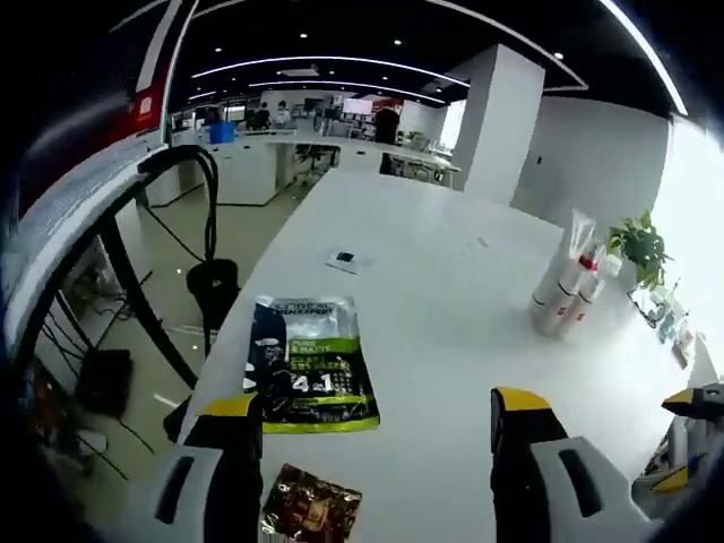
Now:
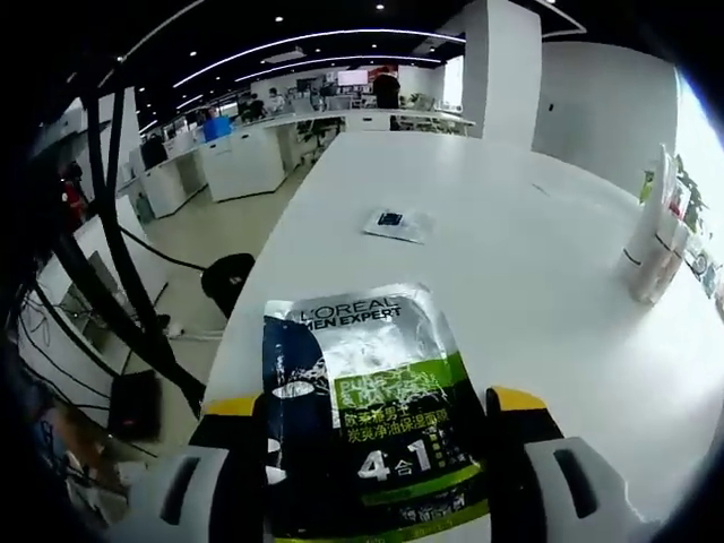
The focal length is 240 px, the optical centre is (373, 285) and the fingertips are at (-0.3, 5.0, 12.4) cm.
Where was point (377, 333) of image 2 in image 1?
[317, 320]
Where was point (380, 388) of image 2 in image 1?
[312, 347]
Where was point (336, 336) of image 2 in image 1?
[295, 319]
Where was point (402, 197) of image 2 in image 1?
[362, 238]
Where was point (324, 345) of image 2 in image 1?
[287, 322]
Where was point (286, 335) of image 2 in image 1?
[267, 315]
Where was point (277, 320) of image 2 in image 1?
[263, 307]
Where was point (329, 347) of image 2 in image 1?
[290, 324]
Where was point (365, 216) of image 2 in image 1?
[330, 252]
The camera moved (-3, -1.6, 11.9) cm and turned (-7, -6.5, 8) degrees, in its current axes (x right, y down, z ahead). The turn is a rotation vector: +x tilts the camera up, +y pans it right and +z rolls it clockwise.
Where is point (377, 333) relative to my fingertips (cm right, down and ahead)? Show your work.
In image 1: (317, 320)
Lens distortion: too large to triangulate
Estimated depth ≈ 14.7 cm
Right of the camera = (x - centre x) * depth / focal length = (377 - 373) * 14.7 / 240 = 0.2 cm
Down from the camera = (y - centre y) * depth / focal length = (333 - 285) * 14.7 / 240 = 2.9 cm
From the fingertips = (right, down, depth) - fingertips = (0.2, 2.9, 14.7) - (-0.3, 5.0, 12.4) = (0.5, -2.1, 2.3) cm
Is that point where the fingertips would close? no
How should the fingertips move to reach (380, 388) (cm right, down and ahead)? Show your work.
In image 1: (312, 347)
Lens distortion: small
Without the rotation = (312, 347) rotated by (7, 6.5, -8) degrees = (348, 321)
Parallax in y = 321 - 388 = -67 px
Pixels from centre = 321 - 285 = 36 px
Depth = (focal length * move down - pixels from centre * move ahead) / parallax = (240 * (-1.6) - 36 * 11.9) / (-67) = (-384 - 428.4) / (-67) = -812.4 / (-67) = 12.1 cm
Right of the camera ≈ 0.4 cm
Down from the camera ≈ 5.6 cm
From the fingertips = (right, down, depth) - fingertips = (0.4, 5.6, 12.1) - (-0.3, 5.0, 12.4) = (0.7, 0.6, -0.3) cm
Is that point where the fingertips would close? yes
